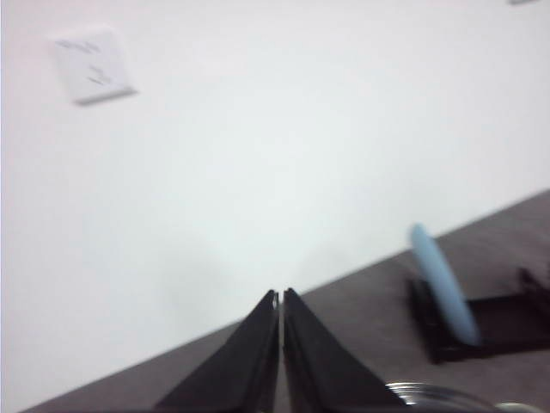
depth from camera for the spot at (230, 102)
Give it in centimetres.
72.9 cm, roughly.

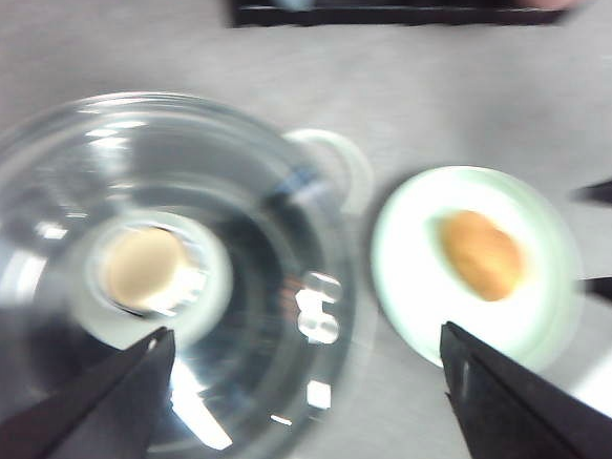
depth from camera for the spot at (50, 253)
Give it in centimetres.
32.9 cm, roughly.

